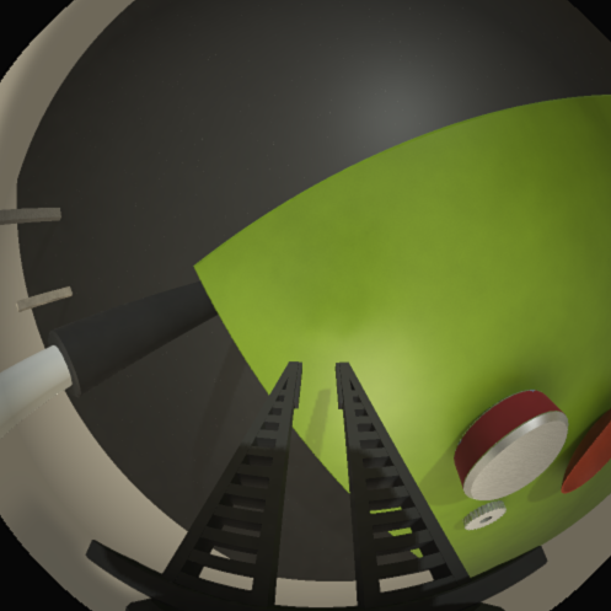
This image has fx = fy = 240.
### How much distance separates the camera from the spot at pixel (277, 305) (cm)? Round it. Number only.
12

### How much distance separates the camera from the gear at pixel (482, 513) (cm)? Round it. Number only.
13

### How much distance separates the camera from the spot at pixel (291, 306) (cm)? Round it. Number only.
12

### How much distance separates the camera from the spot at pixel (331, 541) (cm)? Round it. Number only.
158

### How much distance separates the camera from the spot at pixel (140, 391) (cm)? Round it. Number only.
144

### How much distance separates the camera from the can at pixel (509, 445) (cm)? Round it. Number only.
8

